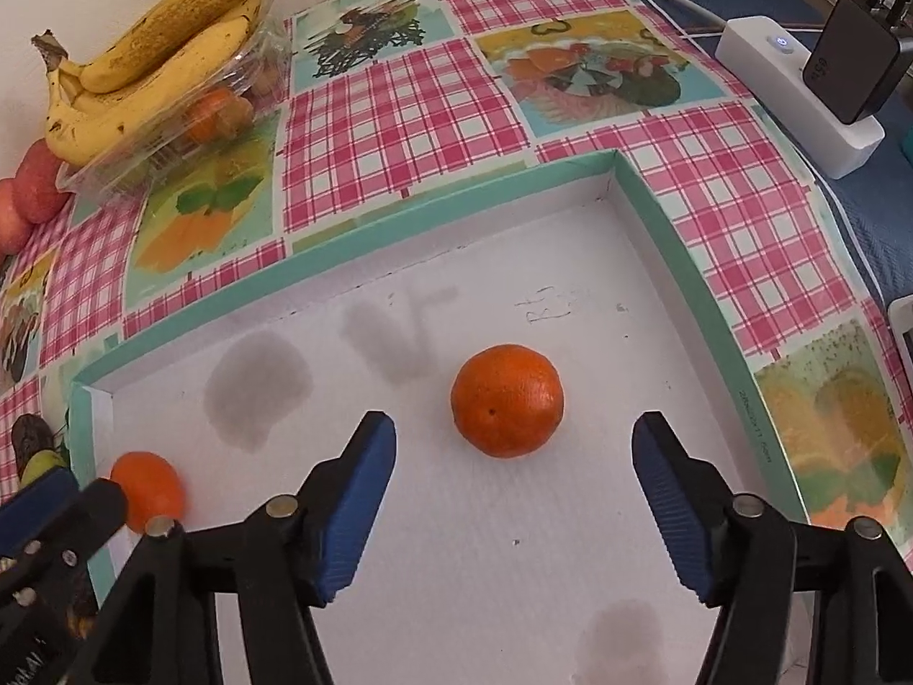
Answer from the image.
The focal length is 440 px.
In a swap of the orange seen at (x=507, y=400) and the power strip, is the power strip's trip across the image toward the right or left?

left

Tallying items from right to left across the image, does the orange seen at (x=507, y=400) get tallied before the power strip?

no

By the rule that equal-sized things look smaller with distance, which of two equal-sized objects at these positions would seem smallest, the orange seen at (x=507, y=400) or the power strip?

the power strip

